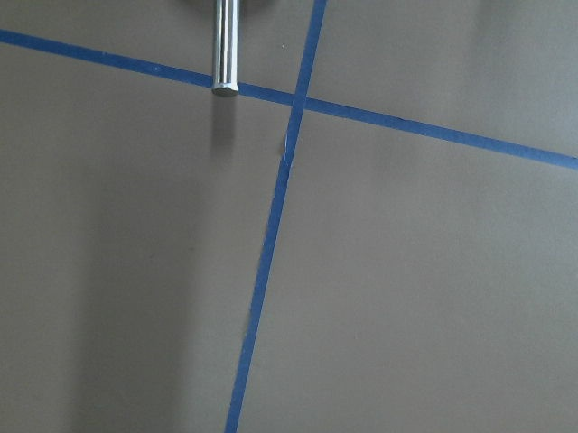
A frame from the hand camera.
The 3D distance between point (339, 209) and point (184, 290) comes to 0.145m.
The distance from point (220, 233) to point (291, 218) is 0.059m.
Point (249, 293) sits 0.349m from the camera.
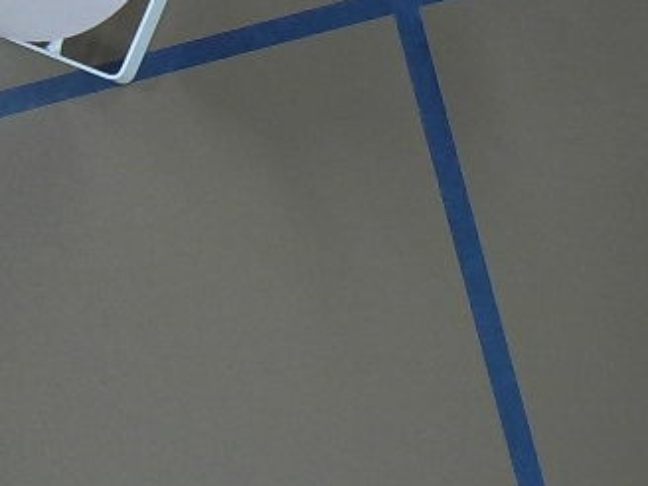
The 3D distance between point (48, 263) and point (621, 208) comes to 0.221m.
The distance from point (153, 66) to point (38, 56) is 0.045m.
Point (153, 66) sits 0.356m from the camera.
